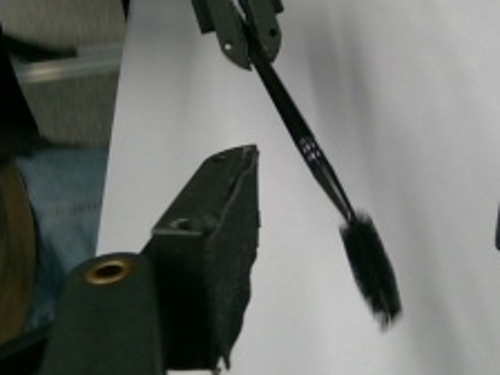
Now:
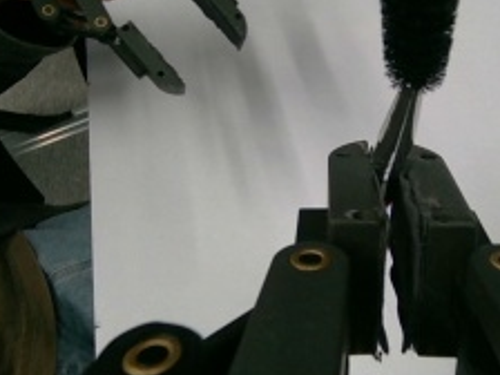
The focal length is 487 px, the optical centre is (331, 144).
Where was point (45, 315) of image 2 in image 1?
[25, 255]
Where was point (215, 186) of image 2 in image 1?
hidden
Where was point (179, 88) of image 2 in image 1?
moved
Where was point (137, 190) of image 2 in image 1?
[159, 140]
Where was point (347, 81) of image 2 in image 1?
[409, 73]
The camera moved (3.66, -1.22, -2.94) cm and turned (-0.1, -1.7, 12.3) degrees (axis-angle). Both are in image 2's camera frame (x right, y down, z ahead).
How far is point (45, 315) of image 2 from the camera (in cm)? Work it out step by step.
Match in image 1: (25, 255)
Lens distortion: small
Corrected for the turn = (25, 255) rotated by (0.1, 1.7, -12.3) degrees = (75, 312)
Disparity in x = 75 - 45 = 30 px
Pixels from centre = 75 - 331 = -256 px
Depth = (focal length × move right - pixels from centre × move ahead) / disparity = (487 × 3.66 - (-256) × (-2.94)) / 30 = (1782.42 - 752.64) / 30 = 1029.78 / 30 = 34.3 cm
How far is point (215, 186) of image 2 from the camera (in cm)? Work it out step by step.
Match in image 1: hidden, so can't triangulate
Depth by eye ≈ 30.9 cm
